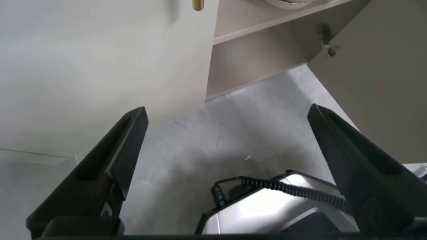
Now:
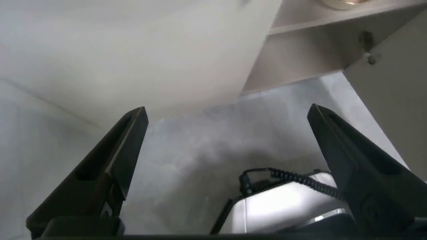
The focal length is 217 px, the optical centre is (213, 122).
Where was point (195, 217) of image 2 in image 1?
[176, 230]
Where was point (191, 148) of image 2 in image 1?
[164, 160]
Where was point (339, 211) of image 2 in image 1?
[312, 210]
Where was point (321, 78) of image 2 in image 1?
[289, 71]
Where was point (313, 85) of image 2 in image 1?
[281, 79]
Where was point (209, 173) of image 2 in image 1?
[185, 184]
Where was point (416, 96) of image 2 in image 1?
[376, 84]
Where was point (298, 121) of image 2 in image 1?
[270, 117]
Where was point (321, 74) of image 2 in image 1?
[288, 68]
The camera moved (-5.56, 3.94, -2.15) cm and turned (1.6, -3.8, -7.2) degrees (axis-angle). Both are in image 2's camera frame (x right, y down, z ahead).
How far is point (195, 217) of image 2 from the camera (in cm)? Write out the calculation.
Match in image 1: (176, 230)
Lens distortion: small
With the camera's turn undone = (176, 230) rotated by (-1.6, 3.8, 7.2) degrees = (177, 232)
Disparity in x = 177 - 195 = -18 px
Pixels from centre = 177 - 213 = -36 px
Depth = (focal length * move right - pixels from centre * move ahead) / disparity = (217 * (-5.56) - (-36) * (-2.15)) / (-18) = (-1206.52 - 77.4) / (-18) = -1283.92 / (-18) = 71.3 cm
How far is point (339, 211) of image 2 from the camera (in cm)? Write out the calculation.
Match in image 1: (312, 210)
Lens distortion: small
With the camera's turn undone = (312, 210) rotated by (-1.6, 3.8, 7.2) degrees = (318, 233)
Disparity in y = 233 - 211 = 22 px
Pixels from centre = 233 - 122 = 111 px
Depth = (focal length * move down - pixels from centre * move ahead) / disparity = (217 * 3.94 - 111 * (-2.15)) / 22 = (854.98 - (-238.65)) / 22 = 1093.63 / 22 = 49.7 cm
